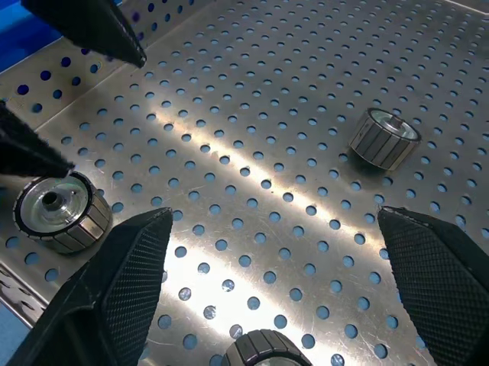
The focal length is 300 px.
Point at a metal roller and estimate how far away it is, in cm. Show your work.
Location: (384, 139)
Edge pixels: (357, 124), (408, 154)
Size in pixels = √((408 − 357)² + (154 − 124)²) = 59 px
Actual size ≈ 3.6 cm
Depth = focal length × actual size ÷ size in pixels = 300 × 3.6 ÷ 59 = 18.3 cm
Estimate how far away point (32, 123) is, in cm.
20.4
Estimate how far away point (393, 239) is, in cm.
9.5
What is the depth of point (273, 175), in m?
0.202
